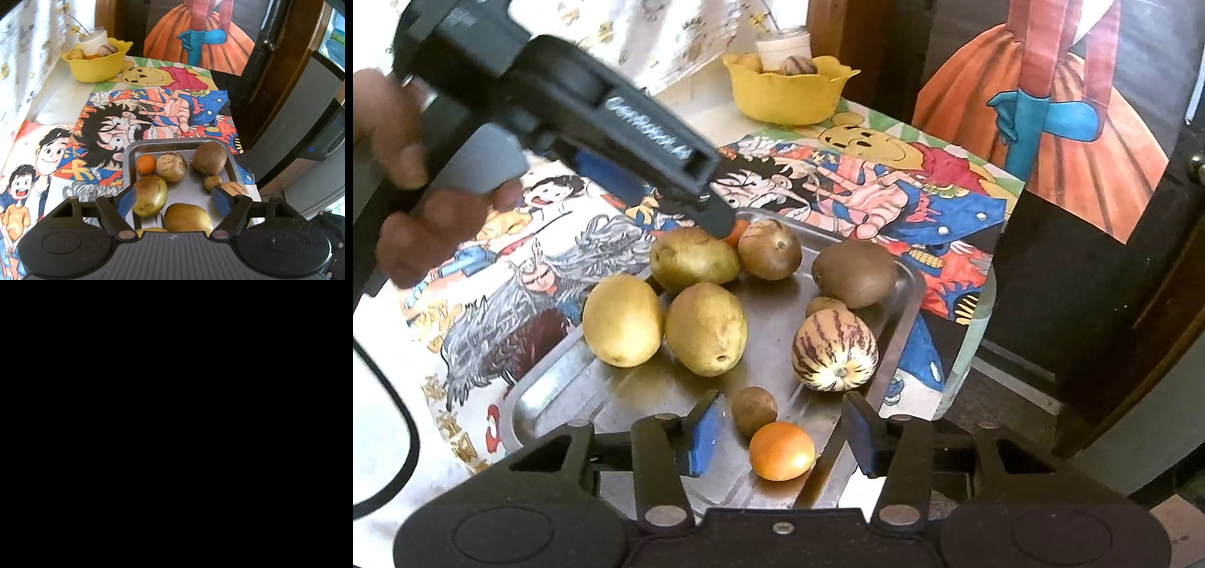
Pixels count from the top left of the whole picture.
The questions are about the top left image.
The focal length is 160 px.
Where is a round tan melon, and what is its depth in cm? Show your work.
Pixel: (171, 169)
Edges: (156, 166), (187, 167)
Apparent span = sqrt((187 - 156)^2 + (167 - 166)^2) = 31 px
Real span: about 4.8 cm
Depth = focal length * real span / apparent span = 160 * 4.8 / 31 = 24.8 cm
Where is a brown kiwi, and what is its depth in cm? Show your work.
Pixel: (209, 158)
Edges: (202, 173), (217, 142)
Apparent span = sqrt((217 - 202)^2 + (173 - 142)^2) = 34 px
Real span: about 5.8 cm
Depth = focal length * real span / apparent span = 160 * 5.8 / 34 = 27.3 cm
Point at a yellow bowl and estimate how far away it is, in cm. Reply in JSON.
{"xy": [97, 63], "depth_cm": 32.2}
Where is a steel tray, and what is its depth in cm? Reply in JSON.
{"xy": [131, 155], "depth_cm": 26.6}
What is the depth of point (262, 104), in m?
0.827
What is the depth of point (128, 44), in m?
0.392
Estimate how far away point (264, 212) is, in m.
0.079
